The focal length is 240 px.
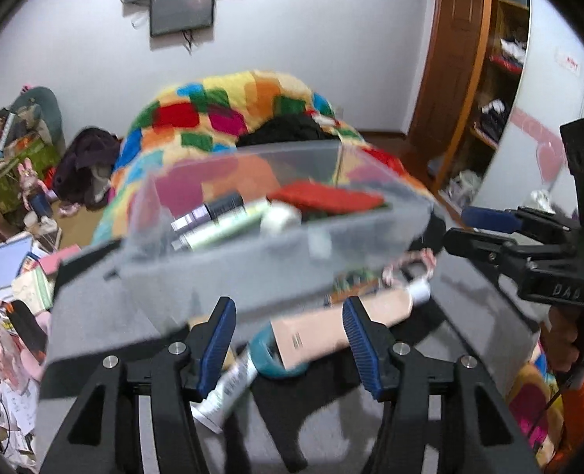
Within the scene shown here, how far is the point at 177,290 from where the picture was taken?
14.0 centimetres

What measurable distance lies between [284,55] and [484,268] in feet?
5.75

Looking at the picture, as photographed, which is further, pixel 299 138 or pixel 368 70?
pixel 368 70

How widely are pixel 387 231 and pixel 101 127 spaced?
6.021ft

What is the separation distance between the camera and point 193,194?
26.2cm

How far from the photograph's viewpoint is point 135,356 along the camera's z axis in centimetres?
13.9

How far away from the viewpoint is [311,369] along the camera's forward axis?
0.15 m

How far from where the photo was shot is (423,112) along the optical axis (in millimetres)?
1824

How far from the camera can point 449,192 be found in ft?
4.32

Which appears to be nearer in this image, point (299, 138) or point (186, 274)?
point (186, 274)

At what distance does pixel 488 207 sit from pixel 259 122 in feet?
4.17

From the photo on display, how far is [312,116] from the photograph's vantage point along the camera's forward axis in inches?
31.37

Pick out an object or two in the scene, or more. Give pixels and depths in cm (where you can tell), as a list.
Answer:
- white tube (228, 391): 12.4 cm
- clear plastic bin (251, 259)
- grey cloth (466, 302): 19.7 cm
- teal ring (267, 360)
- red box (325, 196): 24.4 cm
- wooden shelf (485, 87)

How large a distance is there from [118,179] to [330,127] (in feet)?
2.35

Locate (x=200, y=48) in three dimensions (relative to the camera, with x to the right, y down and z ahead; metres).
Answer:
(-0.578, -1.206, 1.098)

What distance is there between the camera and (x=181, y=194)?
0.836ft

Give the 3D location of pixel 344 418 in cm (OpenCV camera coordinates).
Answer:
(3.4, 11.8, 12.1)

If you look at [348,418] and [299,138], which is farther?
[299,138]
